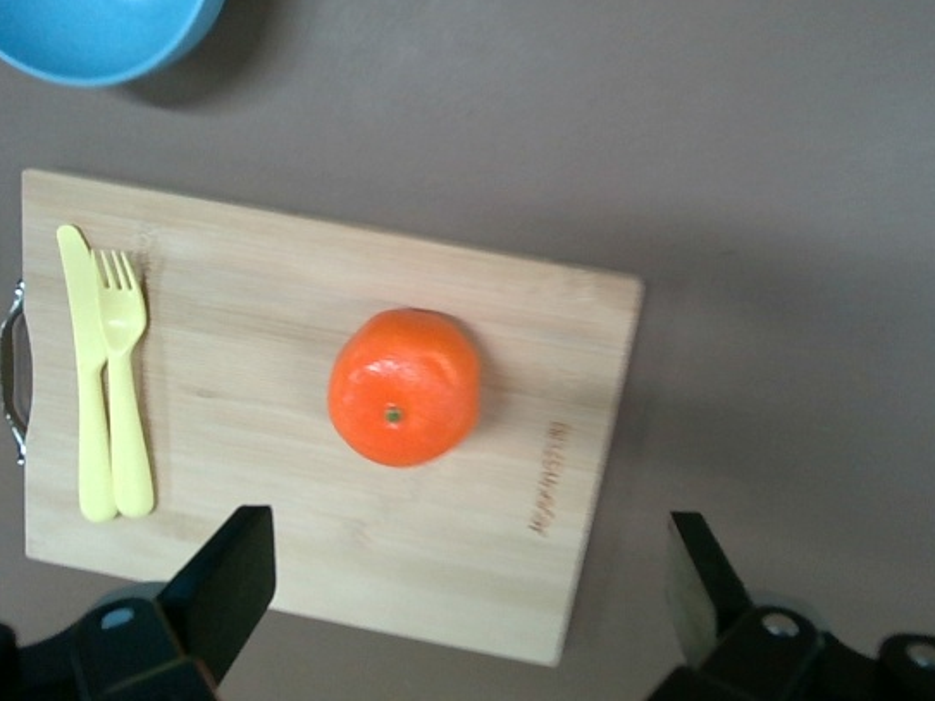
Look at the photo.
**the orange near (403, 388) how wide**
7.2 cm wide.

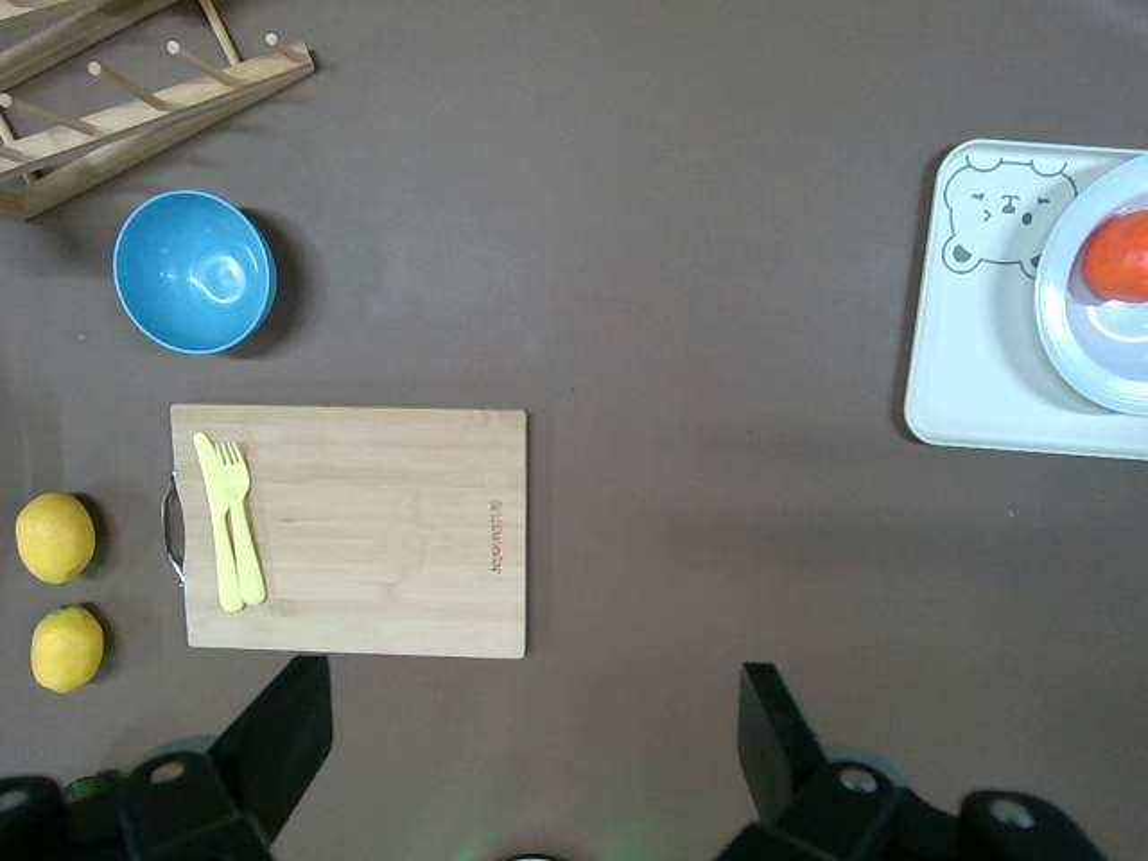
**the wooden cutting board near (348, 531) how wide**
32.6 cm wide.

